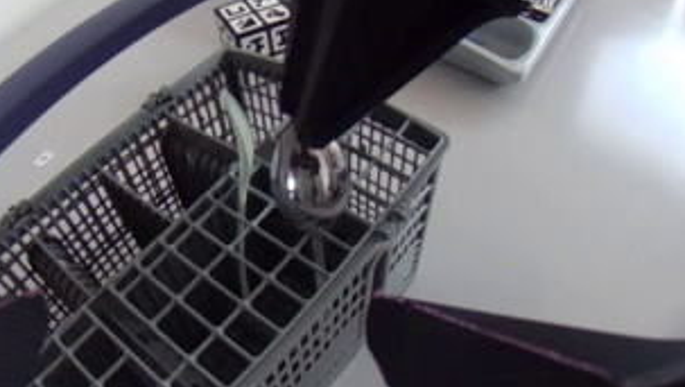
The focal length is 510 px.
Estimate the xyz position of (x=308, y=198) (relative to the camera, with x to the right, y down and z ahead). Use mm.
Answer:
(-13, 2, 190)

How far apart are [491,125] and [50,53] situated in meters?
0.358

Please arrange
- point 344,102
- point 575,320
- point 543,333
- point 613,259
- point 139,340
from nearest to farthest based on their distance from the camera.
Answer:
point 543,333 → point 344,102 → point 139,340 → point 575,320 → point 613,259

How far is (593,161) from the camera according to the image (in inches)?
15.40

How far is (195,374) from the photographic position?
7.02 inches

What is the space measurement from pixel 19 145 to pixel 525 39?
0.500m

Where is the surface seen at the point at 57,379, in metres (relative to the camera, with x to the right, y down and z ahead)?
(-0.112, 0.078, 0.176)

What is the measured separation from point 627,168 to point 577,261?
11.3 centimetres

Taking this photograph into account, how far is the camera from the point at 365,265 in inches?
8.66

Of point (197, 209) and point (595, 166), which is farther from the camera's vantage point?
point (595, 166)

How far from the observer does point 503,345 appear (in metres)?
0.074

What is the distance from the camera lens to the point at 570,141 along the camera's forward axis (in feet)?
1.330

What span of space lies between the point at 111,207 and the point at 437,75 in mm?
315

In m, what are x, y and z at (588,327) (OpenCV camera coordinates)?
(0.166, 0.085, 0.302)

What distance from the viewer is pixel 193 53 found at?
49.8 centimetres

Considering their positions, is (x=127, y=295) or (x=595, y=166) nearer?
(x=127, y=295)

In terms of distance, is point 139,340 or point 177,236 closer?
point 139,340

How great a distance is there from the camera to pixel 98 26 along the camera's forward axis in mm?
134

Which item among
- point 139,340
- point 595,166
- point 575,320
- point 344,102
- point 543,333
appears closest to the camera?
point 543,333

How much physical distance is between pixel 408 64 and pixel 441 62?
330 mm

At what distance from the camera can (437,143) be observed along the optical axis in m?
0.240

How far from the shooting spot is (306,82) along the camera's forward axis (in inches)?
6.57

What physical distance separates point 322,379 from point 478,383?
0.643 ft
